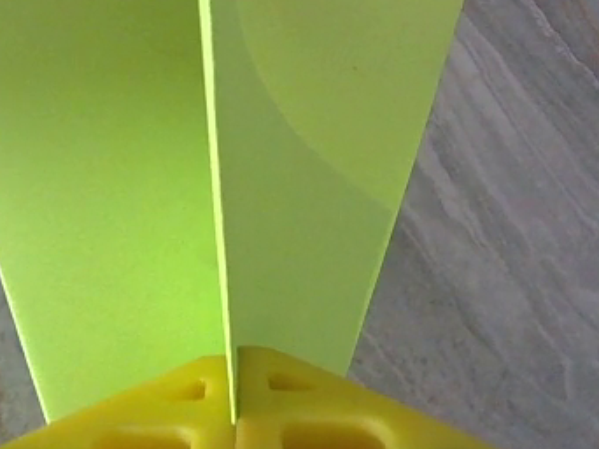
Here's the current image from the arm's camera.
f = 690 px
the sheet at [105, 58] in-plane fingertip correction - left: 21 millimetres / up: 34 millimetres
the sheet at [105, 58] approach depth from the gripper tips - 39 millimetres
